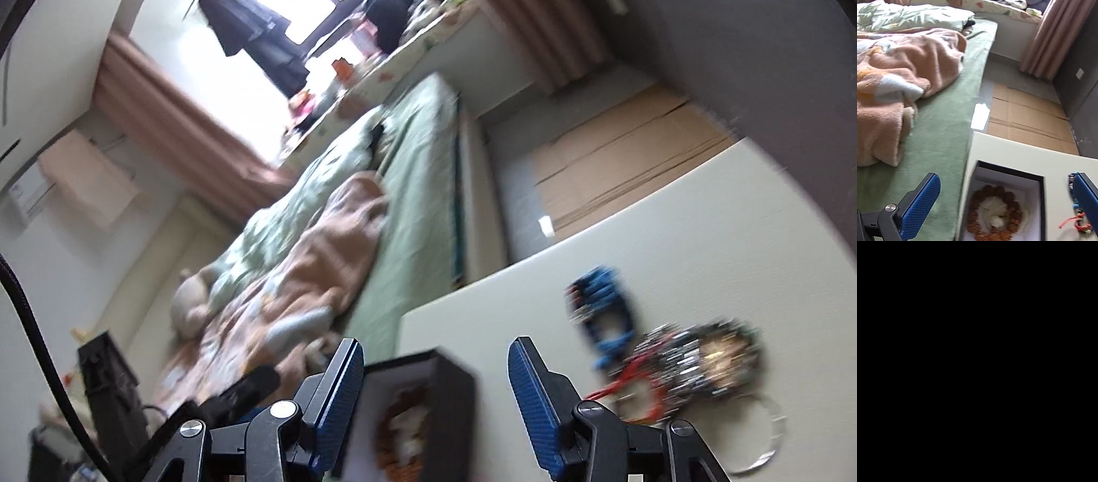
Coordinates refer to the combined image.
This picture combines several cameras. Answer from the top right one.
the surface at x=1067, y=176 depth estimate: 284 mm
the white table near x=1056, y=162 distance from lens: 307 mm
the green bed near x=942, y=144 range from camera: 285 mm
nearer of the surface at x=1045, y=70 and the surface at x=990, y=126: the surface at x=990, y=126
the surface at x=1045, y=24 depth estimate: 1177 mm
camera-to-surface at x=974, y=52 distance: 624 mm
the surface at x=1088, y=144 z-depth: 880 mm
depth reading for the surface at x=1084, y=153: 901 mm
